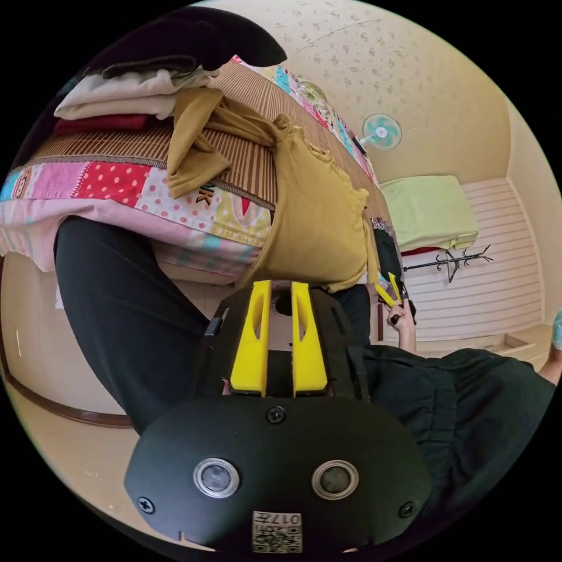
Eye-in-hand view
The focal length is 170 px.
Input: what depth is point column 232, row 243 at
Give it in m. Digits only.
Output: 0.258
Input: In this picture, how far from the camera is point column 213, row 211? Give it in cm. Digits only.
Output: 22.1
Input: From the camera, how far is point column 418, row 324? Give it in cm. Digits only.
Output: 197.9
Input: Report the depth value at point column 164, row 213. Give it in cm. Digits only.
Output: 17.2
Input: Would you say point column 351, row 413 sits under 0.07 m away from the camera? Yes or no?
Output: yes
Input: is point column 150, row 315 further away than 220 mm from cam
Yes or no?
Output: no
